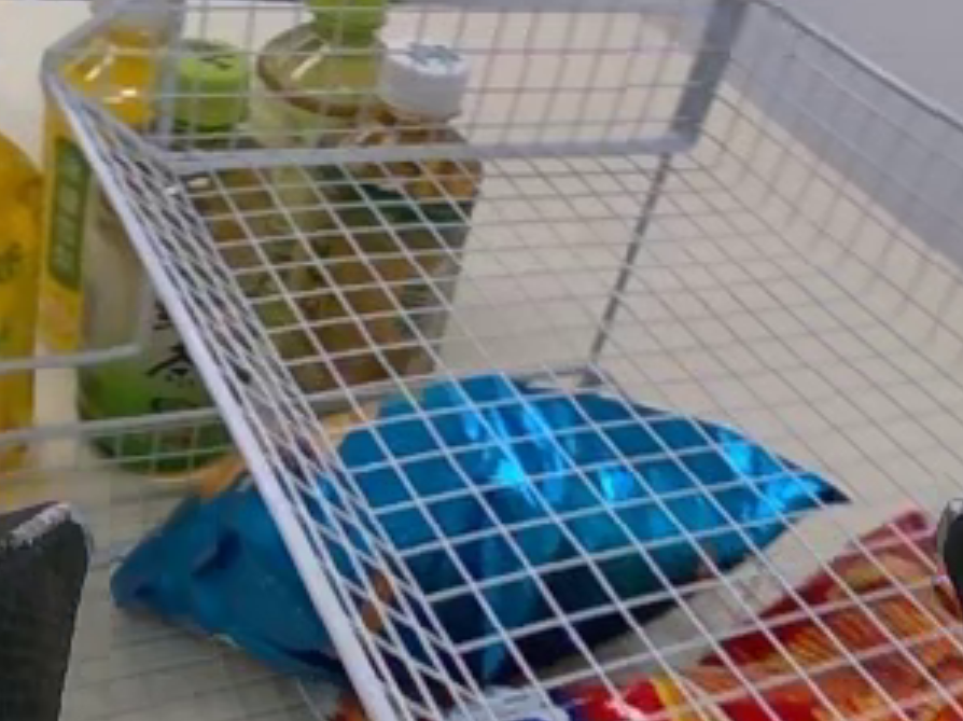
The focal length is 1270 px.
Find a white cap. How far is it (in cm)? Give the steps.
Pixel: (424, 79)
Opposite edges: (379, 80), (466, 80)
Size in the image = 466 - 379 = 87 px
True size: about 2.8 cm
Depth = focal length * true size / size in the image = 1270 * 2.8 / 87 = 40.9 cm
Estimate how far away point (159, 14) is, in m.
0.31
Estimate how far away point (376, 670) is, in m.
0.18
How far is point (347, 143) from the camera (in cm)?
41.4
